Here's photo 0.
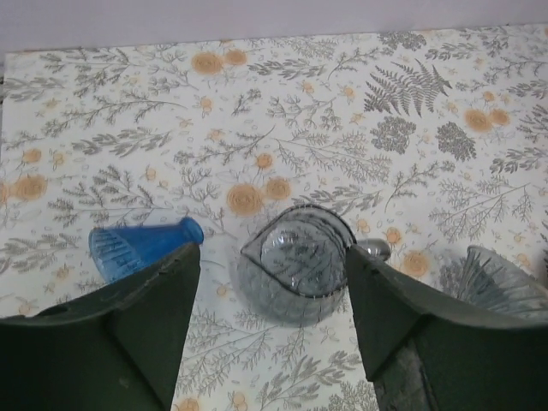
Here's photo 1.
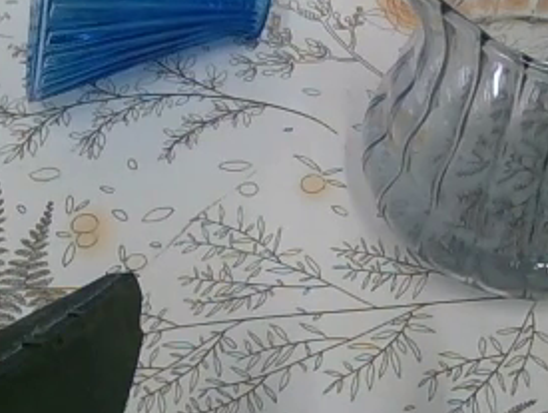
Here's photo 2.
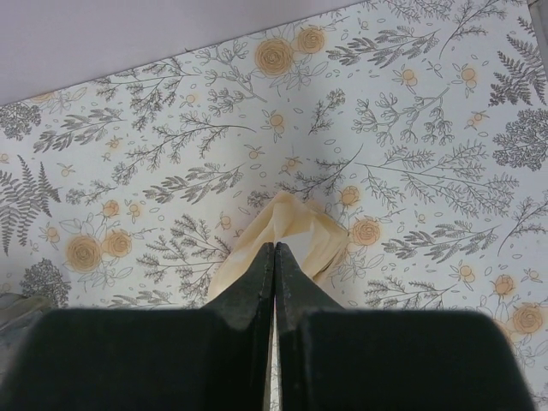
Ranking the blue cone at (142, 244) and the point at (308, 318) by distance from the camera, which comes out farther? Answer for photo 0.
Ranking the blue cone at (142, 244) and the point at (308, 318) by depth, the farther comes out as the point at (308, 318).
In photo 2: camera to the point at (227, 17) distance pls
The range from the camera to the point at (227, 17) is 31.9 centimetres.
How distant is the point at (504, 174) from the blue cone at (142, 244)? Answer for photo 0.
The distance separating the blue cone at (142, 244) and the point at (504, 174) is roughly 45.7 centimetres.
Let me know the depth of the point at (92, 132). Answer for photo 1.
The point at (92, 132) is at a depth of 29.3 centimetres.
